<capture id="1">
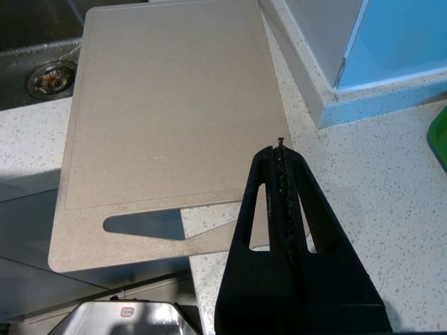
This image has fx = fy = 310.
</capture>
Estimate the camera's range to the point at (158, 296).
108 cm
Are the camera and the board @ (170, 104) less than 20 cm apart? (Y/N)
N
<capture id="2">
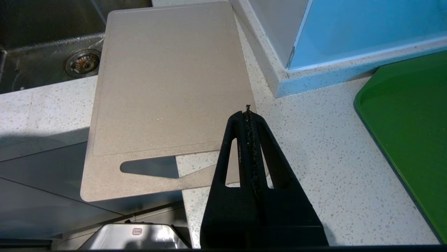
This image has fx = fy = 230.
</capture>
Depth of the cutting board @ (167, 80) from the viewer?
36 cm
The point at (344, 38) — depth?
29 cm
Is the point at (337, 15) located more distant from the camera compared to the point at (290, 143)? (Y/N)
N
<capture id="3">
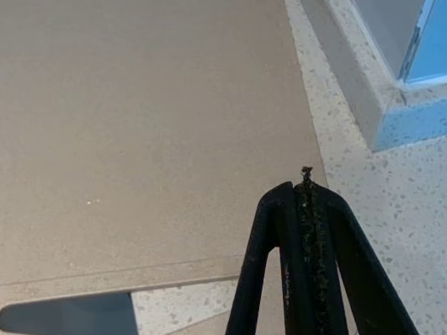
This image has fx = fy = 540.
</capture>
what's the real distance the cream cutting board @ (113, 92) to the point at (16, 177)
9 cm
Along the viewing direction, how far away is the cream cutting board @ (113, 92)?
38 cm
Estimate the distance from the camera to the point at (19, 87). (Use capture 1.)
70 cm
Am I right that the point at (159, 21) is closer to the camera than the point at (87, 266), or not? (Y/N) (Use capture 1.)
N
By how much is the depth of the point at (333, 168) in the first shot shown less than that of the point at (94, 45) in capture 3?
9 cm
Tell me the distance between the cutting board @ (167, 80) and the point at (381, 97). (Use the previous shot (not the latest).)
34 cm
